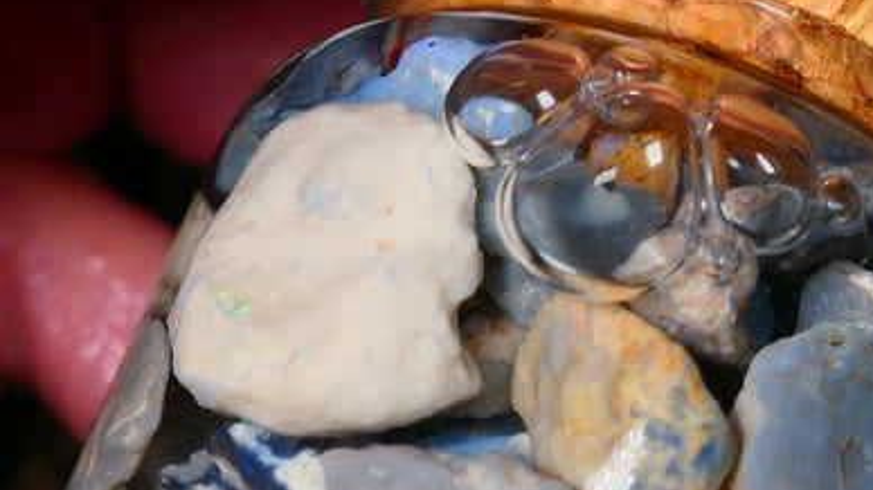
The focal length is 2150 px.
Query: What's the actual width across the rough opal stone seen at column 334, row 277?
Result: Maybe 1.2 centimeters.
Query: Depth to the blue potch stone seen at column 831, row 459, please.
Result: That's 8.3 centimeters.
